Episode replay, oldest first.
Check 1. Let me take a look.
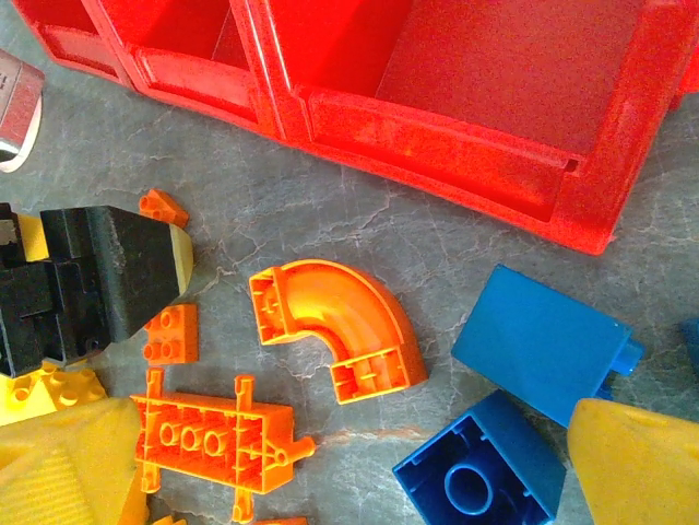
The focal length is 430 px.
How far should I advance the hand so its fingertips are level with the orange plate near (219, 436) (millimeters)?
Around 67 millimetres forward.
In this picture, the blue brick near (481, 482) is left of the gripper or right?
Right, as far as I can tell.
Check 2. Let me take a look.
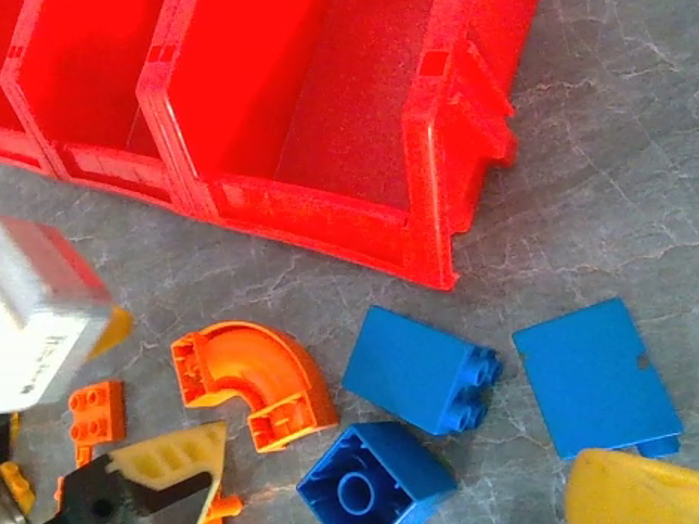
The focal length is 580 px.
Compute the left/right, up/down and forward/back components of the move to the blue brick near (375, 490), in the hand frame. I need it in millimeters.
Approximately 32 millimetres right, 75 millimetres down and 66 millimetres forward.
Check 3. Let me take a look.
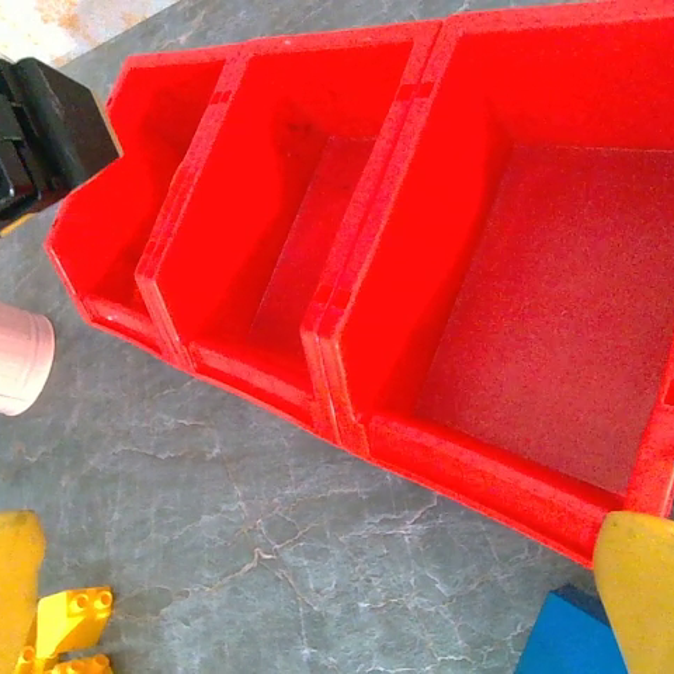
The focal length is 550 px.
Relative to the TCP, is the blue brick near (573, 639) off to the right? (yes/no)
Yes.
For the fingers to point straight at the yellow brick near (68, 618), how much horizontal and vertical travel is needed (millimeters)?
Slide 147 millimetres left and 217 millimetres down.
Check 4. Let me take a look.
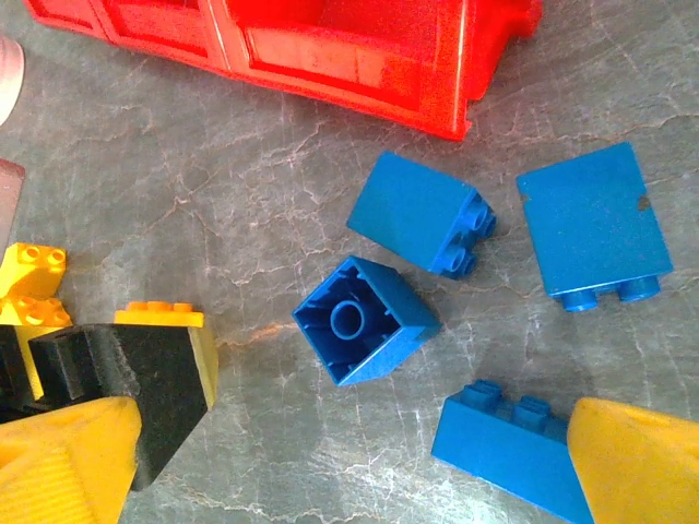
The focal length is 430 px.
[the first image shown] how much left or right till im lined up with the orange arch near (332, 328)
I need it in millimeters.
9 millimetres left, more or less.
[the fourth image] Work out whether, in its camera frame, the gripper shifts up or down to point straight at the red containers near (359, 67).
Up from the camera's view.
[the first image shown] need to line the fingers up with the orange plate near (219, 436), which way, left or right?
It's left for the orange plate near (219, 436).
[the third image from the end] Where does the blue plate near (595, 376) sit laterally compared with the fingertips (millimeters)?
90 millimetres right, roughly.
